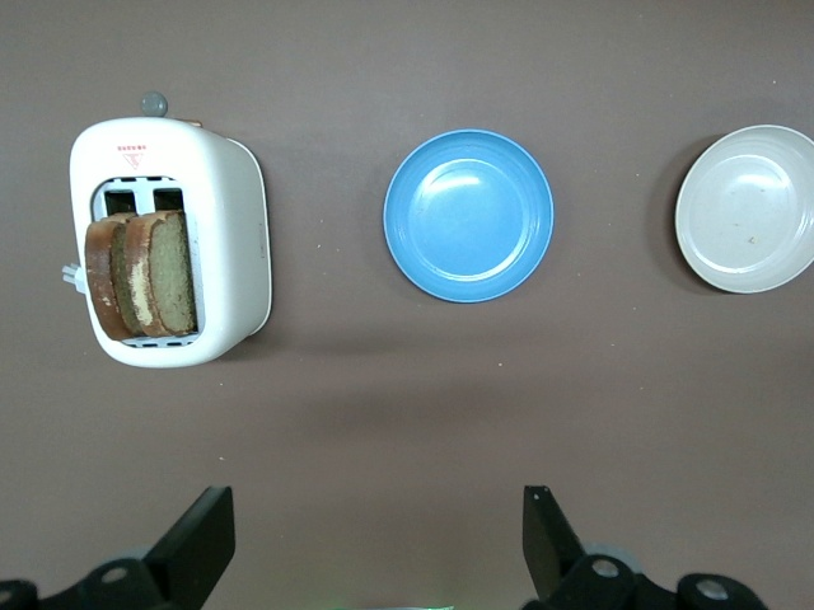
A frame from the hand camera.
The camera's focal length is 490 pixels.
- how much up/down does the arm need to go, in the gripper's frame, to face the bread slice at 157,248 straight on
Measure in inches.
= 3.6 up
- how much to move the arm left or right and up or down so it lines up with the white toaster at 143,164
Measure in inches.
= 8.6 left, then 6.4 up
- Left or right: where is the bread slice at 157,248 relative to the jaws?
= left
- How far must you still advance to be level with the white toaster at 143,164, in inches? Number only.
= 10.5
